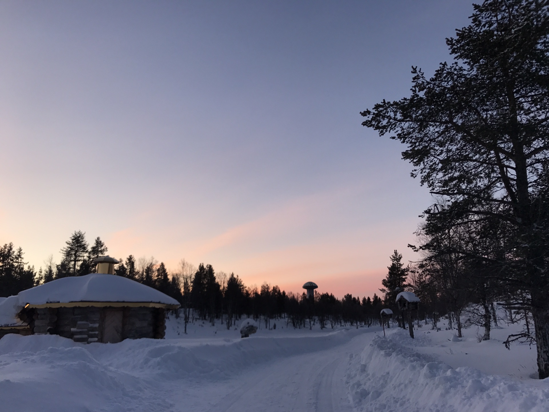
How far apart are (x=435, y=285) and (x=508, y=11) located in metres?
22.7

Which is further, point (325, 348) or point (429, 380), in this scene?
point (325, 348)

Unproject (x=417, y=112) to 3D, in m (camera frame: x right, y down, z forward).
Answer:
(4.58, -3.00, 10.50)

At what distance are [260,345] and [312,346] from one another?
8764 mm

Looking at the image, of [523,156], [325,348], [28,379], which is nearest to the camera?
[28,379]

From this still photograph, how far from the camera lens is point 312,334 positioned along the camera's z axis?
51.4m

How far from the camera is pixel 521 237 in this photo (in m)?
7.83

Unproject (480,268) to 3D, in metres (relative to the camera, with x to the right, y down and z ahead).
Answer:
(5.99, 1.83, 9.54)

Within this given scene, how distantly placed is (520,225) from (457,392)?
513 cm

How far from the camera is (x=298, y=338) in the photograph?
2597cm

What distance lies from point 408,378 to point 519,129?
7121 mm

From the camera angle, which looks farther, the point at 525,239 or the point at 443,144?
the point at 443,144

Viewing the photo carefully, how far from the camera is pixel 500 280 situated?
9.45 meters

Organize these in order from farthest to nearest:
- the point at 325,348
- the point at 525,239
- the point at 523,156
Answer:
the point at 325,348
the point at 523,156
the point at 525,239

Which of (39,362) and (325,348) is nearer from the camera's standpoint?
(39,362)

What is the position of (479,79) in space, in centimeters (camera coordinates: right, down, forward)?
(621, -385, 994)

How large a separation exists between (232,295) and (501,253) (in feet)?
204

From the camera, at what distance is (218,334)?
49.7m

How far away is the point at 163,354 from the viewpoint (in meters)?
12.6

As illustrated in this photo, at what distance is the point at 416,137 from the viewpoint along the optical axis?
35.4ft

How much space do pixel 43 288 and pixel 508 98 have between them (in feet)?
76.9

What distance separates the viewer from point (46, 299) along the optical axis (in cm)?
1777

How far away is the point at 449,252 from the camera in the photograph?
965cm
